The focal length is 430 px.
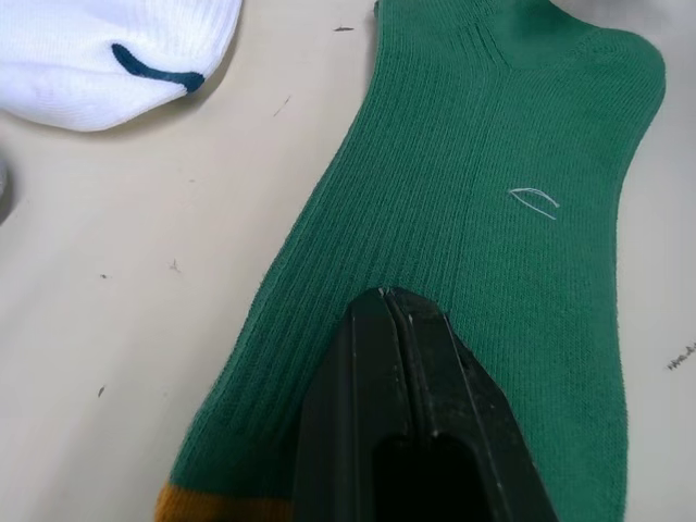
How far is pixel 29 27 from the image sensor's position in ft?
0.483

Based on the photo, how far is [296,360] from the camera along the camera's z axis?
8.4cm

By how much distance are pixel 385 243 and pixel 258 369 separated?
43mm

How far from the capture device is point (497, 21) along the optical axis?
0.510 feet

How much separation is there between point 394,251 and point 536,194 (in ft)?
0.154

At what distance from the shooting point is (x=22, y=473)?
90mm

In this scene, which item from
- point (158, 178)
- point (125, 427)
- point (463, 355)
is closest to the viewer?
point (463, 355)

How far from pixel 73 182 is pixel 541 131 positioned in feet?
0.468

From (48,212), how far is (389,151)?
9.9 cm

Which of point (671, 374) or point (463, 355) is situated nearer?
point (463, 355)

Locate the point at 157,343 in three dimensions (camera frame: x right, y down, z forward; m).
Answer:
(-0.047, 0.020, 0.104)

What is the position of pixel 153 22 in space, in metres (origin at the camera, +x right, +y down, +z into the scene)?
(-0.072, -0.088, 0.157)

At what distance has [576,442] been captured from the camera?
88mm

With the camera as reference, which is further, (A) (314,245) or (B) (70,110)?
(B) (70,110)

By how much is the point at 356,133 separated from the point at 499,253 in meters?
0.051

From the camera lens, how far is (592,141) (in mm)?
131

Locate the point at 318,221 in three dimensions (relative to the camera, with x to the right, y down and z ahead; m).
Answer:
(-0.007, -0.009, 0.105)

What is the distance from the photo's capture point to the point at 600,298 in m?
0.106

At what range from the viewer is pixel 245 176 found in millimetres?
130

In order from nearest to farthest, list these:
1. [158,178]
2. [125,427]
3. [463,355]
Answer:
[463,355] → [125,427] → [158,178]

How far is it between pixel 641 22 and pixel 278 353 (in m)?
0.203

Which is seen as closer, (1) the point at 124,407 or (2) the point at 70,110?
(1) the point at 124,407

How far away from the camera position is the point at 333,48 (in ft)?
0.531
